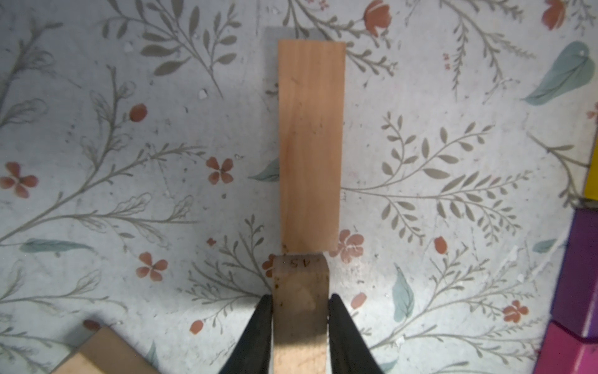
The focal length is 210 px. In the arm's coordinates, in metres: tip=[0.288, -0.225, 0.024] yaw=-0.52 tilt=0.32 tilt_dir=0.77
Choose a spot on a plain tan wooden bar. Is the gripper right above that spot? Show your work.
Plain tan wooden bar: at (310, 61)
Where the gripper would land: (299, 304)
Error right in the image ≈ 0.004 m
Error up in the image ≈ 0.093 m
Image right, in the arm's axes = (cos(yaw), sin(yaw)) = (cos(-0.52), sin(-0.52)) = (0.868, -0.497)
Image up, in the arm's axes = (-sin(yaw), cos(yaw)) = (0.497, 0.868)
Move = error right * image right + error up * image up = 0.004 * (0.868, -0.497) + 0.093 * (0.497, 0.868) = (0.050, 0.079) m
New position = tip + move = (0.288, -0.225) + (0.050, 0.079) = (0.338, -0.146) m
Length of the move = sqrt(0.050^2 + 0.079^2) = 0.093 m
Lined up (within 0.02 m)? 0.093 >= 0.02, so no
